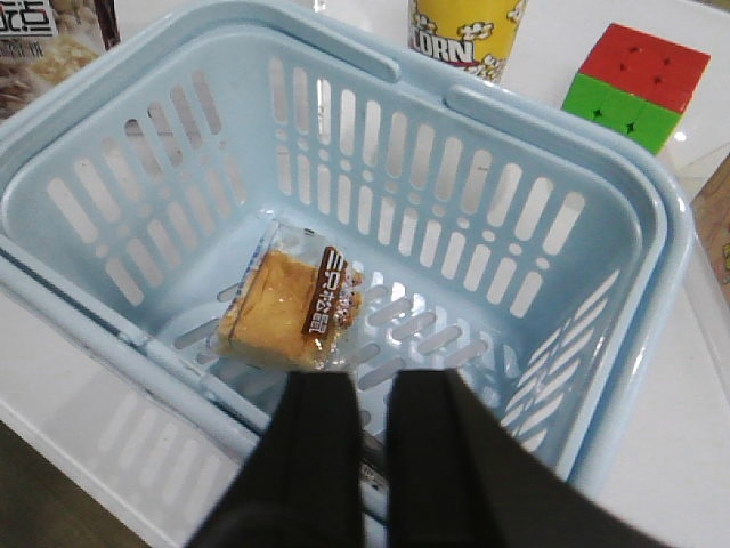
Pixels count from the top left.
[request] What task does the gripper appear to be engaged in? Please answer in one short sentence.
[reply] The gripper appears to be placing a packaged food item into a basket or picking it out of one.
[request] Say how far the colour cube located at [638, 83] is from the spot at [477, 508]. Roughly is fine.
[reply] Measured in 3D, the distance from the colour cube located at [638, 83] to the spot at [477, 508] is 46cm.
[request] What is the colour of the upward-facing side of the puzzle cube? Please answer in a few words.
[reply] Red.
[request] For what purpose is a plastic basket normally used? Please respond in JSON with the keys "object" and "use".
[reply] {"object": "plastic basket", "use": "holding and carrying items"}
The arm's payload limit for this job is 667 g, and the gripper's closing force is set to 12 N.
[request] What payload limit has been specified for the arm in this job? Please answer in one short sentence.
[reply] The specified payload limit is 667 g.
